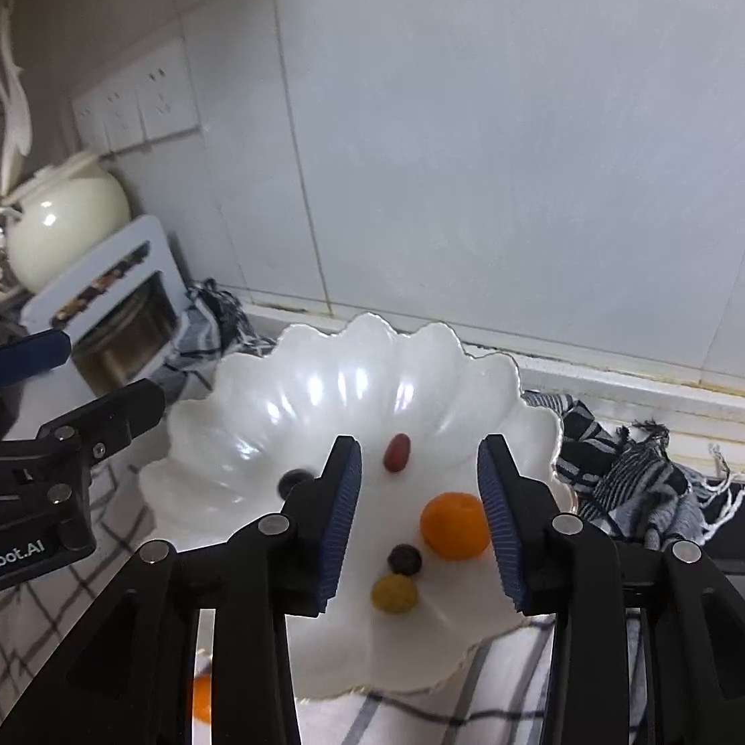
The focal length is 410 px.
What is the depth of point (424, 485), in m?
0.286
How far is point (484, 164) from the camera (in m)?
0.251
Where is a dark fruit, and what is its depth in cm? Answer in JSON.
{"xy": [403, 559], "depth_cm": 23.0}
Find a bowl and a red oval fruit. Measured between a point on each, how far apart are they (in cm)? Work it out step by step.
Bowl: pixel (273, 414), depth: about 31.8 cm
Red oval fruit: pixel (396, 456), depth: about 29.5 cm
Gap across the image: about 10.5 cm
Depth gap = 31.8 - 29.5 = 2.3 cm
Total distance = sqrt(gap across the image^2 + depth gap^2) = sqrt(10.5^2 + 2.3^2) = 10.7 cm
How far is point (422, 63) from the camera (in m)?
0.218
